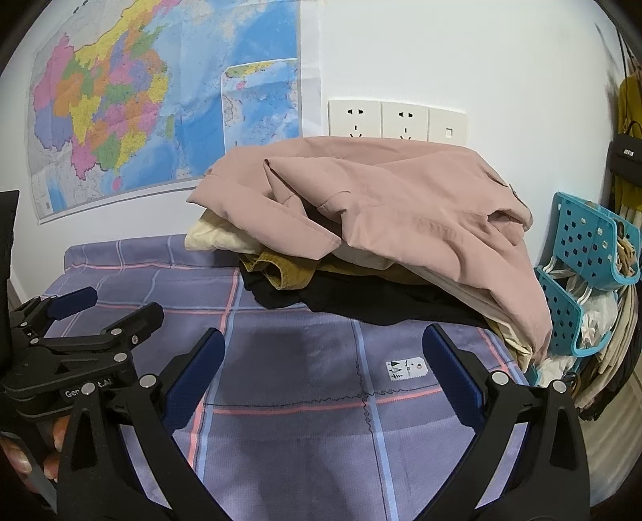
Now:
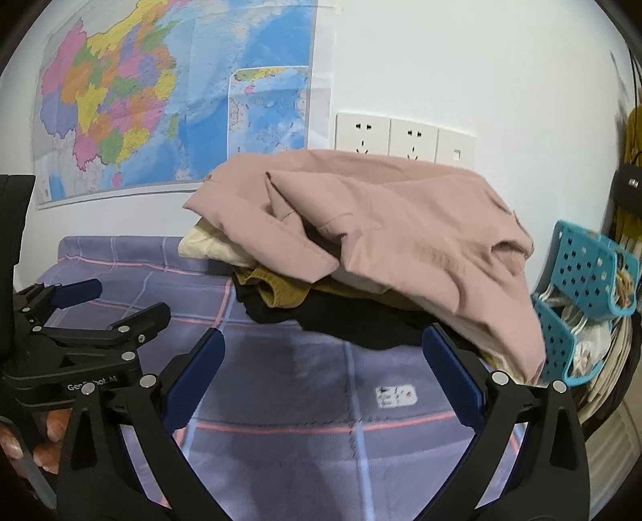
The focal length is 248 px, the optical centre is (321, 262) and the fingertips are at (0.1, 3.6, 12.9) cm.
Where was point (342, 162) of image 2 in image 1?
[337, 147]
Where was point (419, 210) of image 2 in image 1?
[415, 185]
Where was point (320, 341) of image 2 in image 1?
[328, 321]
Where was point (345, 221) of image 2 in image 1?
[343, 198]
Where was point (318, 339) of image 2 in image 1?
[326, 319]
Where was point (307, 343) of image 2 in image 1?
[316, 323]
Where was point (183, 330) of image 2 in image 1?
[194, 322]
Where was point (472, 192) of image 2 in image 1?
[465, 166]
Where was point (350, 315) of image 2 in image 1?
[355, 294]
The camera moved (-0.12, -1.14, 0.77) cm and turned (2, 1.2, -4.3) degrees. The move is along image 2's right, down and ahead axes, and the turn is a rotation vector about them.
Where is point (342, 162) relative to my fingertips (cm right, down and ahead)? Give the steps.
Match in image 1: (337, 147)
Lens distortion: small
Corrected for the turn = (337, 147) rotated by (-2, -1.2, 4.3) degrees = (340, 159)
Parallax in y = 159 - 162 = -3 px, too small to triangulate
Depth by eye ~ 29.8 cm
Right of the camera ~ 2.7 cm
Down from the camera ~ -12.8 cm
From the fingertips = (right, down, depth) - fingertips = (2.7, -12.8, 29.8) - (0.1, 3.6, 12.9) = (2.6, -16.4, 16.9) cm
Between the fingers? no
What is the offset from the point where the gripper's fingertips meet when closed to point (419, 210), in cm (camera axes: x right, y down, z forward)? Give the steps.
Match in image 1: (415, 185)
Lens distortion: small
Corrected for the turn = (415, 185) rotated by (-2, -1.2, 4.3) degrees = (413, 202)
Parallax in y = 202 - 210 = -8 px, too small to triangulate
Depth by eye ~ 24.6 cm
Right of the camera ~ 10.6 cm
Down from the camera ~ -5.7 cm
From the fingertips = (right, down, depth) - fingertips = (10.6, -5.7, 24.6) - (0.1, 3.6, 12.9) = (10.5, -9.3, 11.7) cm
Between the fingers? no
